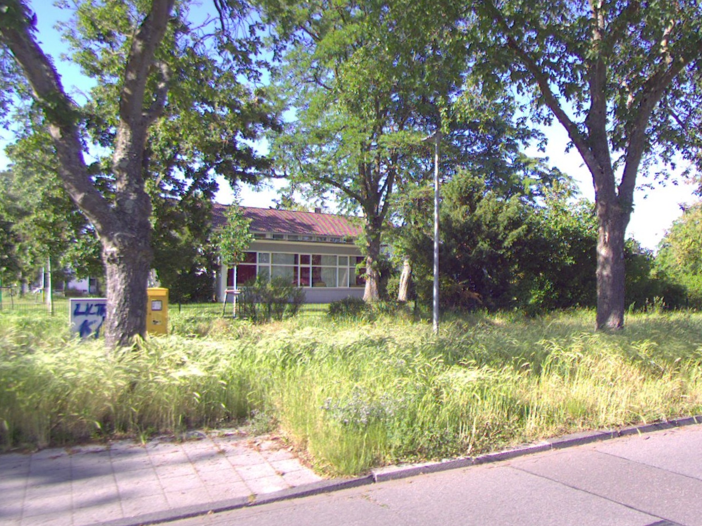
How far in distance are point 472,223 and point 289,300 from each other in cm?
738

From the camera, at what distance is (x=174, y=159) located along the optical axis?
681 inches

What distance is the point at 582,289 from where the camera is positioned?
22386mm

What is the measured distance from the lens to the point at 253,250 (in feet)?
131

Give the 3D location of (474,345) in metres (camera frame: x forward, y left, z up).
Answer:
(8.35, -1.84, -1.18)

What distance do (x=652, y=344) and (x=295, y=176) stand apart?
23.4 metres

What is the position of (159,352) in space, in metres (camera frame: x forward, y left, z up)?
(6.46, 2.11, -0.95)

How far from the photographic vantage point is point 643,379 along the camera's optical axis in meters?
6.76

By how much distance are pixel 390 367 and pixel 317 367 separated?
3.45 ft

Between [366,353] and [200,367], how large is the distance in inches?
82.8

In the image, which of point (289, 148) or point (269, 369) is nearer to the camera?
point (269, 369)

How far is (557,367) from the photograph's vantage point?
25.4 feet

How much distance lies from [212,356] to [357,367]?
170 cm

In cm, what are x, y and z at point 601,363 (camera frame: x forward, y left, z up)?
(770, -352, -135)

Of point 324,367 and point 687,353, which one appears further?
point 687,353

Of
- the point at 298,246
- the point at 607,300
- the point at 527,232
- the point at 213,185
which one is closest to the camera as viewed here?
the point at 607,300

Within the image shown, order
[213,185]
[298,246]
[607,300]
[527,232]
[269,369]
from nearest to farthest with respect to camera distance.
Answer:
[269,369], [607,300], [213,185], [527,232], [298,246]

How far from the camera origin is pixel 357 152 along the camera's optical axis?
30167 mm

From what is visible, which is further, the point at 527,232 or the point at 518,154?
the point at 518,154

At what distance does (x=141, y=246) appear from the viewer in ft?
22.3

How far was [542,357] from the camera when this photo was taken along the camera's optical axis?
745cm

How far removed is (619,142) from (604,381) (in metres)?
5.80

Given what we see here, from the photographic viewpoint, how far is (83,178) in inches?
254
